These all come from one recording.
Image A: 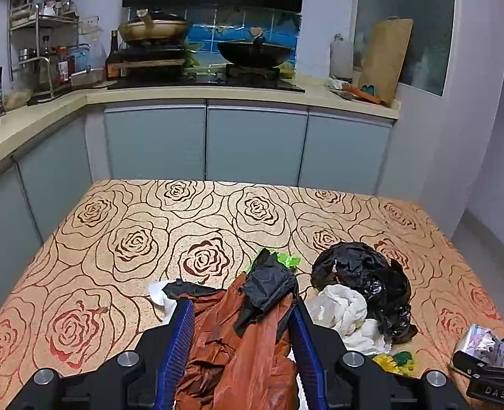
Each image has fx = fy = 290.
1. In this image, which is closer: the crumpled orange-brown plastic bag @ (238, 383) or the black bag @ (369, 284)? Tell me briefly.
Looks like the crumpled orange-brown plastic bag.
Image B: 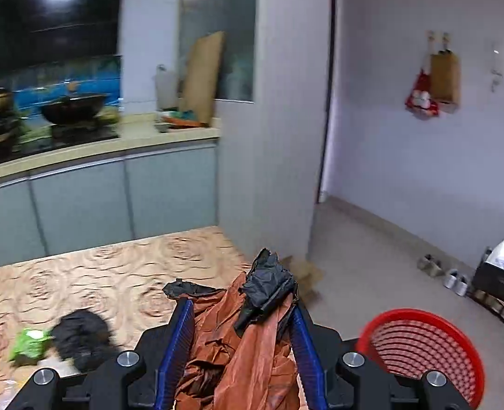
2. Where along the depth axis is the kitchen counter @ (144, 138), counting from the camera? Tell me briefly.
Estimated at 97.8 centimetres.
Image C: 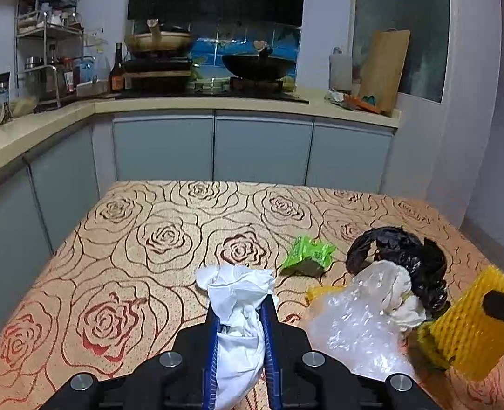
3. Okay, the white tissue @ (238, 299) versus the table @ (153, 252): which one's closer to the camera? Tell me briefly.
The nearer one is the white tissue.
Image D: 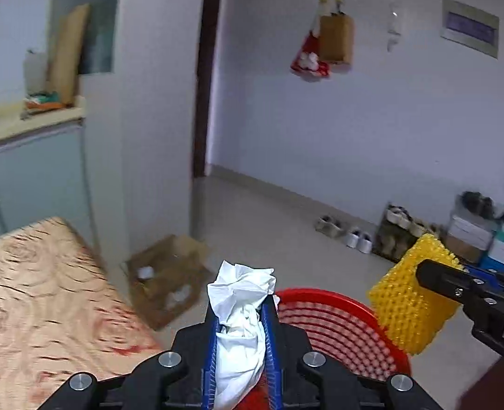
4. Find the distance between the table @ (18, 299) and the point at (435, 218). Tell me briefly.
196.9 centimetres or so.
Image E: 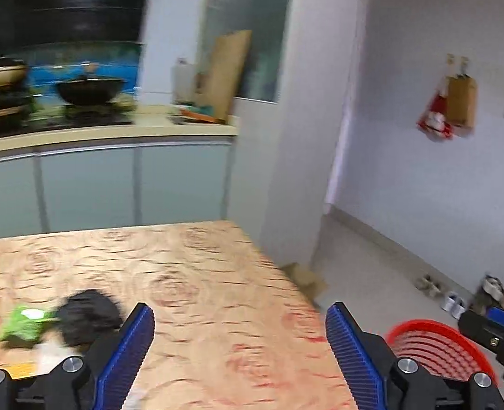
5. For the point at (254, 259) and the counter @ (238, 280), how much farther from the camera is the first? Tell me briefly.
The gap is 5.8 centimetres.
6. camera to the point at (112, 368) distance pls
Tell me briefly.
About 6.7 centimetres.
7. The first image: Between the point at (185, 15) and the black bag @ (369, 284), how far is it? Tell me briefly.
Looks like 146.6 centimetres.
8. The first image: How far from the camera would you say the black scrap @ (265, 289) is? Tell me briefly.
Approximately 10.4 centimetres.
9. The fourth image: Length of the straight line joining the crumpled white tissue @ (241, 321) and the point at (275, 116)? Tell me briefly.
The distance is about 206.9 centimetres.
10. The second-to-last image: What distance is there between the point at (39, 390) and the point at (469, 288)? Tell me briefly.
32.4 centimetres
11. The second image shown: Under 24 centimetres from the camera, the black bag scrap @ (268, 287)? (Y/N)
Y.
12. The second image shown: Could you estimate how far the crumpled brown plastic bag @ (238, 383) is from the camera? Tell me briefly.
The depth is 8.4 centimetres.
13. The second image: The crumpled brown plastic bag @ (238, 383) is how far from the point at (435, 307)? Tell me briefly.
My estimate is 165.5 centimetres.
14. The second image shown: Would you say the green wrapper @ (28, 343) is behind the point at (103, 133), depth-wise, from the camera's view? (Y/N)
N.
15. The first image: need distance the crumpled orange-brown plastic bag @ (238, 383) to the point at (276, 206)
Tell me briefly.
Straight line: 39.1 centimetres.
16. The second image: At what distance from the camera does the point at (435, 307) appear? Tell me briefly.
It's roughly 128.6 centimetres from the lens.
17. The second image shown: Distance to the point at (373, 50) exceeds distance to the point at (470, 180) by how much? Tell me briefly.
Approximately 37.9 centimetres.
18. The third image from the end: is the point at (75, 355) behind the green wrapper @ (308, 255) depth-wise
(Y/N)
N.
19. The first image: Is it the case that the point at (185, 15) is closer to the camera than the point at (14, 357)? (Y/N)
N.
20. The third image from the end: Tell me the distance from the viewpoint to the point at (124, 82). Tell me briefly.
122.8 centimetres or so.
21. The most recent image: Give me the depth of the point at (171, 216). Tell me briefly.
Roughly 111.7 centimetres from the viewpoint.
